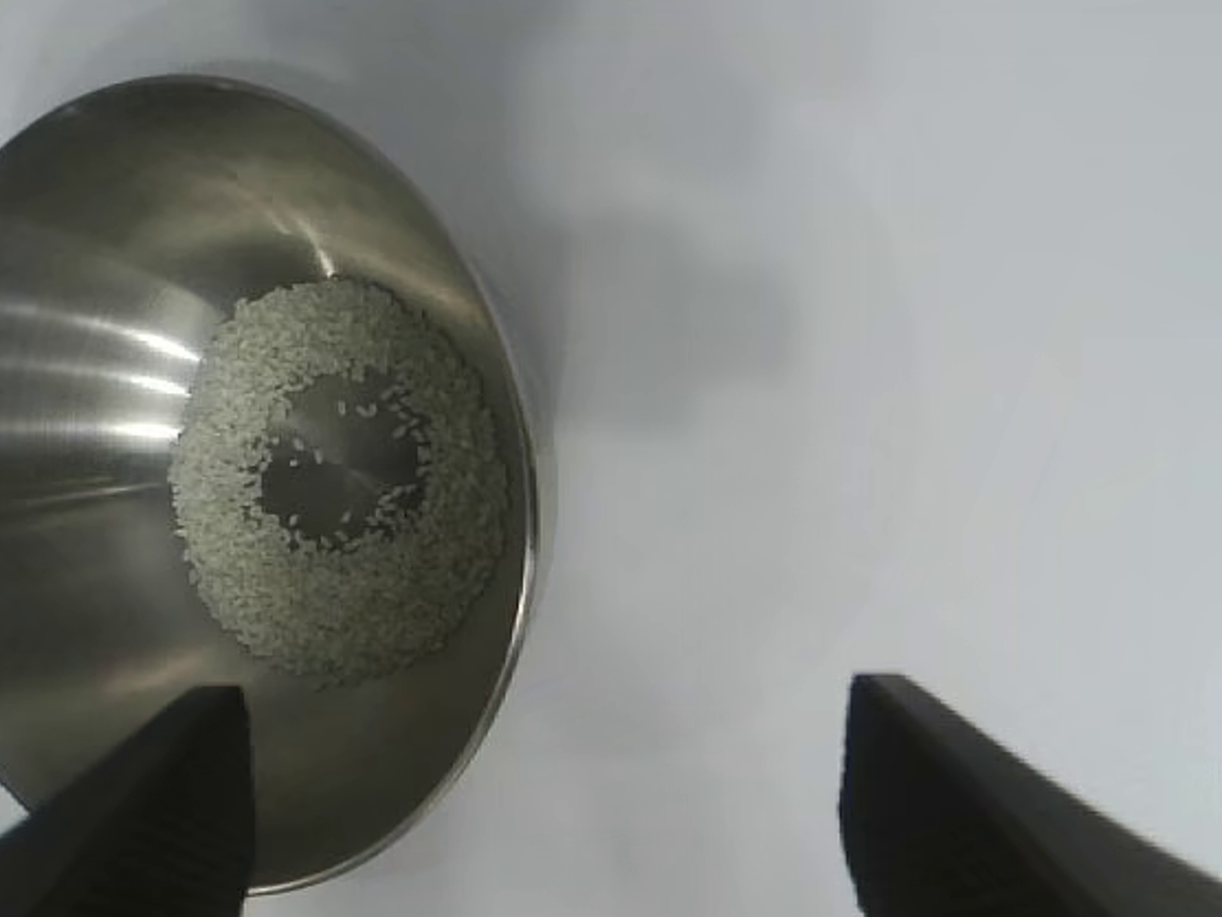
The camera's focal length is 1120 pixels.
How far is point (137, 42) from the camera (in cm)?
40.4
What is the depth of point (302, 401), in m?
0.379
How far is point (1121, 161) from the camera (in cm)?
30.1
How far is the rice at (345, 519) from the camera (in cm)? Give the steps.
True span ≈ 13.2 cm
Opposite edges: (292, 288), (381, 676)
Span in the image = sqrt((381 - 292)^2 + (676 - 288)^2) = 398 px
Distance from the camera = focal length * true span / span in the image = 1120 * 13.2 / 398 = 37.1 cm
